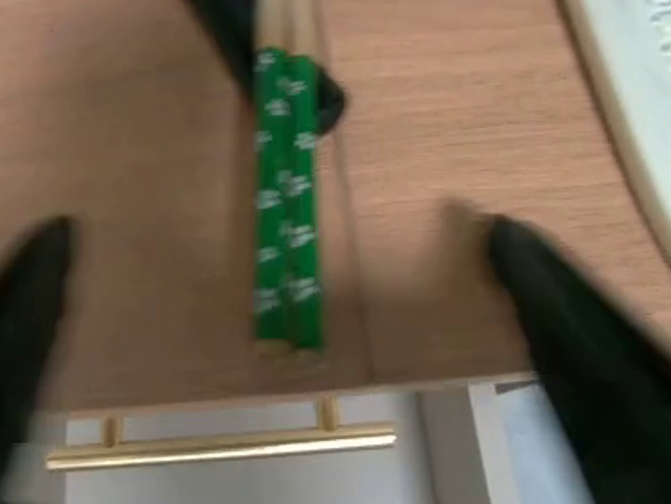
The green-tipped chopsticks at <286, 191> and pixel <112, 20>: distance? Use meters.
0.085
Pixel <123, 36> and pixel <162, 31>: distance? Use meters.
0.012
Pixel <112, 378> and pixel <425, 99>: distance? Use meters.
0.115
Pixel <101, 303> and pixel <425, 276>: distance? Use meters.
0.081
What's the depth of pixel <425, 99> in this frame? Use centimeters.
17.4
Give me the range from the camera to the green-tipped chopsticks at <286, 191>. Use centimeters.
14.4
